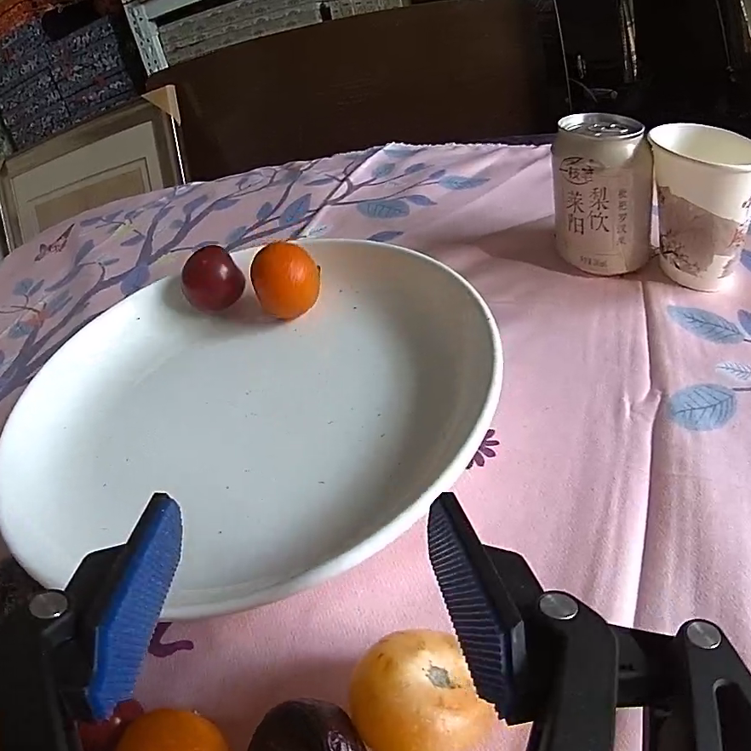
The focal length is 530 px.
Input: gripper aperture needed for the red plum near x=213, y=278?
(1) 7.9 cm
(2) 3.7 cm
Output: 2
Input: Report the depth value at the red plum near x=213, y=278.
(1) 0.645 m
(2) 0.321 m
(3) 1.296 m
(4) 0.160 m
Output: 2
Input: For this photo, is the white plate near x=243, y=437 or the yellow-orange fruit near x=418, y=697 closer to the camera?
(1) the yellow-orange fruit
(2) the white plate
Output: 1
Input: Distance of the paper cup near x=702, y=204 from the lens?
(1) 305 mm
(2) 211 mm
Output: 2
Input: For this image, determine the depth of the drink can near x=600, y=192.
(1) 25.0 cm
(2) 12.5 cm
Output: 1
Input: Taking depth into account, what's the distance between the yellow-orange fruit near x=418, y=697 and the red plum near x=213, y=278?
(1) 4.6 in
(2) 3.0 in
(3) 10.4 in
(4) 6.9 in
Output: 3
